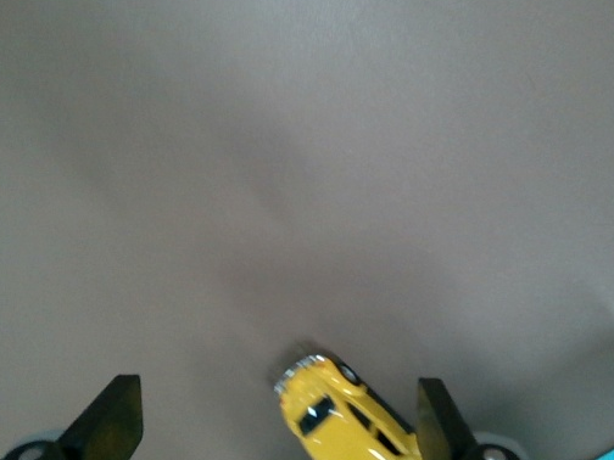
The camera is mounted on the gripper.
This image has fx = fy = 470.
Can you see the yellow beetle car? (yes/no)
yes
